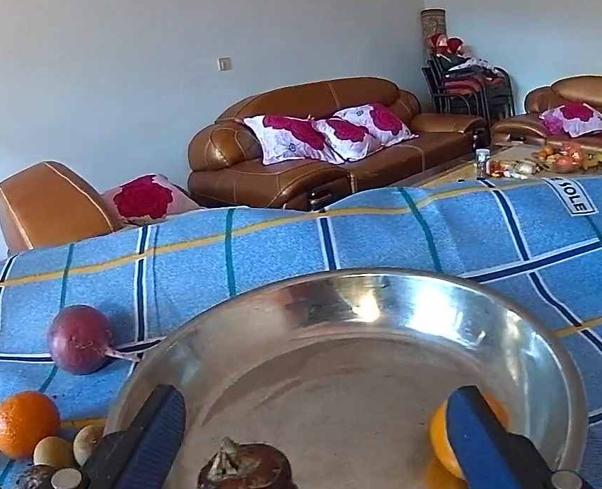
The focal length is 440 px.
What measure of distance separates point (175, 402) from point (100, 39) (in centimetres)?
265.3

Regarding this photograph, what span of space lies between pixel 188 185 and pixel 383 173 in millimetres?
1178

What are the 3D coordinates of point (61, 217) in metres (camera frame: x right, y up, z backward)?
(-0.705, 0.089, -1.142)

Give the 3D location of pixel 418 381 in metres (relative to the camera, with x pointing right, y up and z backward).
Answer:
(0.068, -0.079, -0.237)

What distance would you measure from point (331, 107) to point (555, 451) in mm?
3036

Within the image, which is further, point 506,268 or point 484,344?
point 506,268

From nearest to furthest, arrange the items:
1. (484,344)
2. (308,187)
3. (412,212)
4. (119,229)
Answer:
(484,344) → (412,212) → (119,229) → (308,187)

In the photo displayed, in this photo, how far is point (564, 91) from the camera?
302.1 cm

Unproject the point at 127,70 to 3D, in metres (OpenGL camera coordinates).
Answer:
(-1.027, 1.046, -2.298)

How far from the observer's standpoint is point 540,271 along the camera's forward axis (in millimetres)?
314

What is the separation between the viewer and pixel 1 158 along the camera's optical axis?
6.247 feet

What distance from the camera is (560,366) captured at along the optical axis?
0.568ft

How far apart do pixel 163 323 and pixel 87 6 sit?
2.53 m

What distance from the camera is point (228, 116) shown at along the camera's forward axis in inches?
105.29

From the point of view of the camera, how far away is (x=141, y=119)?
95.46 inches

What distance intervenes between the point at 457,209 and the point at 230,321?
8.05 inches

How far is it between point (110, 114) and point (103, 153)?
229 millimetres

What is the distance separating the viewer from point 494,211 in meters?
0.34

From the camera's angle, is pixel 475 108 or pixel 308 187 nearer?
pixel 308 187

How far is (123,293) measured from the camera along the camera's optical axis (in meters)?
0.34

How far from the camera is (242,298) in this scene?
0.29 m

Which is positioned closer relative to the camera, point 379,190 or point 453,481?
point 453,481

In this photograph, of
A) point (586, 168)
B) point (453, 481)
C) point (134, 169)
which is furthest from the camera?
point (134, 169)
